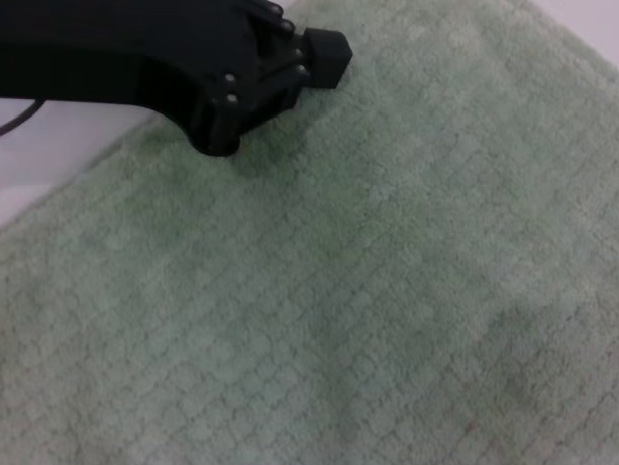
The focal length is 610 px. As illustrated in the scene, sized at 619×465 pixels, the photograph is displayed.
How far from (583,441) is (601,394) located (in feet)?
0.062

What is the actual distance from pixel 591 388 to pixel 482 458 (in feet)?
0.161

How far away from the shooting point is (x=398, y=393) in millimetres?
223

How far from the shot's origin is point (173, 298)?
236 millimetres

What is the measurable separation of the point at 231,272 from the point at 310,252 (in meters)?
0.032

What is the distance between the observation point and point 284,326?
23.2cm

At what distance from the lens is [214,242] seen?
0.244 meters

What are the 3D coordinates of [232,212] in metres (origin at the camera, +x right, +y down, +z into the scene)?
(-0.032, -0.008, 0.248)

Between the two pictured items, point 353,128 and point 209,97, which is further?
point 353,128

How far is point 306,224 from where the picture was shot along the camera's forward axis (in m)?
0.246

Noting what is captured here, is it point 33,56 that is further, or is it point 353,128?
point 353,128

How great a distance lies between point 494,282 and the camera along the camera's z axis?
0.238 m

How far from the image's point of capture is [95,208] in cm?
24.9

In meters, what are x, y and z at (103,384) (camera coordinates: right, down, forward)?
(-0.075, 0.056, 0.225)

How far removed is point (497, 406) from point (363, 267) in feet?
0.231

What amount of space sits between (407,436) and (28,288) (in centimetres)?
15.3

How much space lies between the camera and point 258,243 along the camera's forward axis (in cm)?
24.4

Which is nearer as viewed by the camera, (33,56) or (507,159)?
(33,56)

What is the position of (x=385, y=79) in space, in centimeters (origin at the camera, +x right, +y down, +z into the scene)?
(3.4, -6.8, 27.0)

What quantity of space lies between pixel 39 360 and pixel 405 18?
0.692 ft

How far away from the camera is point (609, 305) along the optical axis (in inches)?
9.24
